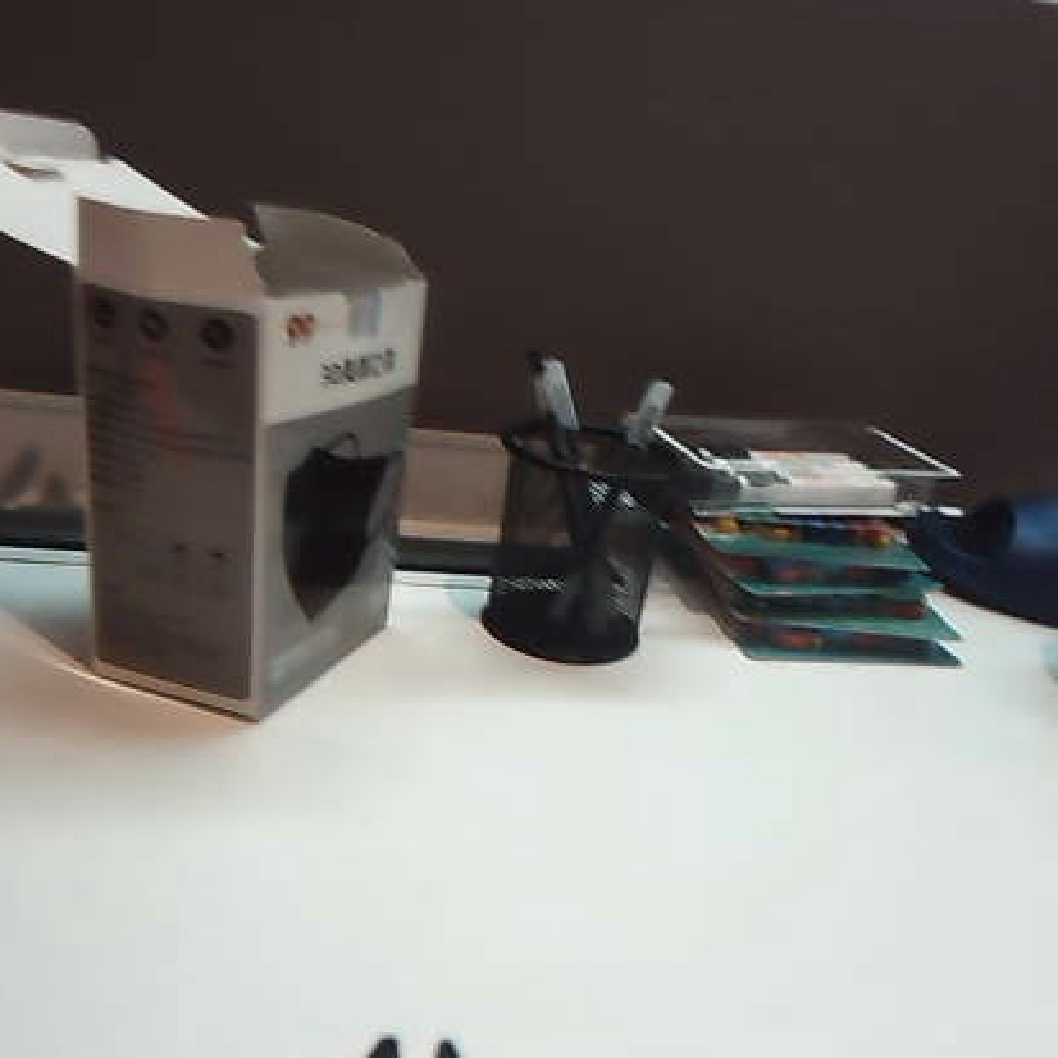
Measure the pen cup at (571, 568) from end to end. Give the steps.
Real size ≈ 12.0 cm
Endpoints: (561, 659), (587, 430)
Size in pixels = √((587 - 561)² + (659 - 430)²) = 230 px
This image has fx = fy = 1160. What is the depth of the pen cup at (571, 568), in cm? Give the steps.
Distance from the camera = focal length × real size / size in pixels = 1160 × 12.0 / 230 = 60.5 cm
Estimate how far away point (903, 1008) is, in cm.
37.6
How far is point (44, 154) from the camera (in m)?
0.500
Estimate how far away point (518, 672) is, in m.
0.552
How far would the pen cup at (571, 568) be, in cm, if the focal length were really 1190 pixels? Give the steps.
Distance from the camera = focal length × real size / size in pixels = 1190 × 12.0 / 230 = 62.1 cm
